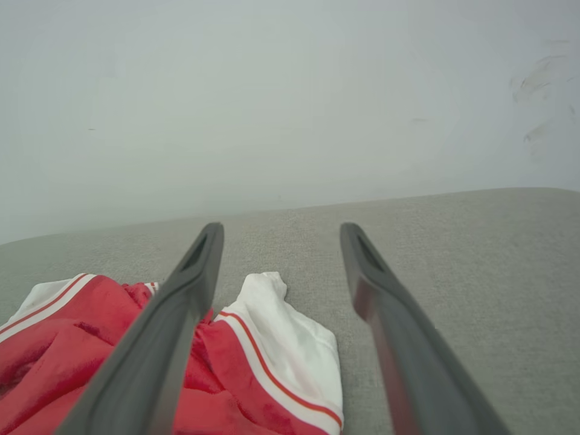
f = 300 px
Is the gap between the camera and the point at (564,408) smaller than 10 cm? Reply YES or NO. NO
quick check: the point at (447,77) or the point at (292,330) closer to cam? the point at (292,330)
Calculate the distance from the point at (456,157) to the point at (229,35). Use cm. 46.0 cm
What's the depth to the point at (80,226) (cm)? 74.0 cm
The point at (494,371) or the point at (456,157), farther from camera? the point at (456,157)
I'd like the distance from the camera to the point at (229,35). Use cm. 48.7 cm
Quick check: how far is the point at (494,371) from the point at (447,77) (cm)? 46.0 cm
